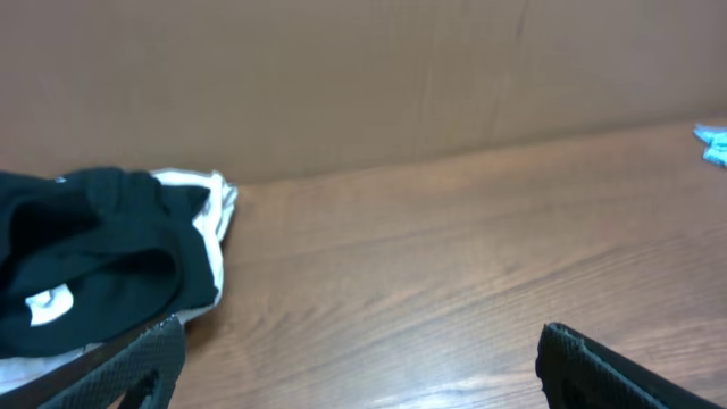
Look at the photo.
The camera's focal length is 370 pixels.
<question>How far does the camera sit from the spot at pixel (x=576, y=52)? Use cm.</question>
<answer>Roughly 58.9 cm from the viewpoint.</answer>
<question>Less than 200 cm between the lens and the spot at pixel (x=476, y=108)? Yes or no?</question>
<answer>Yes.</answer>
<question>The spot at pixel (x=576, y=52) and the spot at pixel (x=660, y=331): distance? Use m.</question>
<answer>I'd say 0.425 m.</answer>
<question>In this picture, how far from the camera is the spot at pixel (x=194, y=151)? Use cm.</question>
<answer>54.8 cm or so.</answer>
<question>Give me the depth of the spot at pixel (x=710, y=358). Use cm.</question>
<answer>Looks like 39.8 cm.</answer>
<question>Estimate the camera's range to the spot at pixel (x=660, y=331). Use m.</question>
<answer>About 0.421 m from the camera.</answer>
